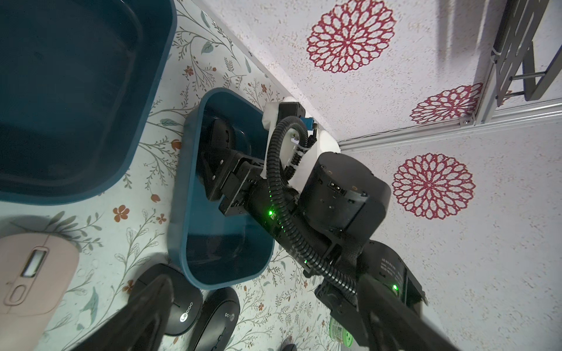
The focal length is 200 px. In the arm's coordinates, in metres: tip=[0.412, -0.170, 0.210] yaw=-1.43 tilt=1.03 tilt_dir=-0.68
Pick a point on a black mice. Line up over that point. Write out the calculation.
Black mice: at (188, 297)
Spot straight below the gripper: (128, 240)
Offset right in the picture ≈ -0.031 m, ignoring height (the point only appears right of the landing spot because of the viewpoint)
Offset up in the picture ≈ -0.001 m
Picture right, in the arm's axes = (cos(yaw), sin(yaw)) = (cos(-1.43), sin(-1.43)) = (0.140, -0.990)
Picture up, in the arm's axes = (-sin(yaw), cos(yaw)) = (0.990, 0.140)
Move = offset right * picture right + offset up * picture up = -0.031 * (0.140, -0.990) + (-0.001) * (0.990, 0.140) = (-0.005, 0.031) m
Goal = tip + move = (0.412, -0.170) + (-0.005, 0.031) = (0.407, -0.139) m
Distance to move = sqrt((-0.005)^2 + 0.031^2) = 0.031 m
Already lined up (within 0.02 m)? 0.031 >= 0.02, so no
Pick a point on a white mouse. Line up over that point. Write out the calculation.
White mouse: at (38, 257)
Spot straight below the gripper: (128, 240)
Offset right in the picture ≈ -0.070 m
Offset up in the picture ≈ -0.002 m
Picture right, in the arm's axes = (cos(yaw), sin(yaw)) = (cos(-1.43), sin(-1.43)) = (0.140, -0.990)
Picture up, in the arm's axes = (-sin(yaw), cos(yaw)) = (0.990, 0.140)
Move = offset right * picture right + offset up * picture up = -0.070 * (0.140, -0.990) + (-0.002) * (0.990, 0.140) = (-0.012, 0.069) m
Goal = tip + move = (0.412, -0.170) + (-0.012, 0.069) = (0.400, -0.101) m
Distance to move = sqrt((-0.012)^2 + 0.069^2) = 0.070 m
Already lined up (within 0.02 m)? 0.070 >= 0.02, so no
